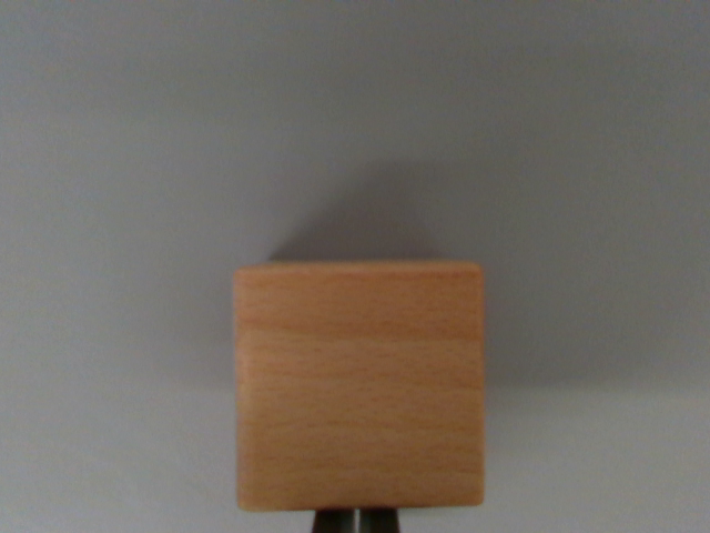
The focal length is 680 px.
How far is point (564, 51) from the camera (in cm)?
15.4
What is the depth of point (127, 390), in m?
0.157
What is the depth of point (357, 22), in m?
0.152
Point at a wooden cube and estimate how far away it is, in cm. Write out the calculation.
Location: (359, 384)
Edge pixels: (236, 388), (482, 383)
Apparent span = √((482 - 236)² + (388 - 383)²) = 246 px
True span ≈ 4.3 cm
Depth = focal length × true span / apparent span = 680 × 4.3 / 246 = 11.9 cm
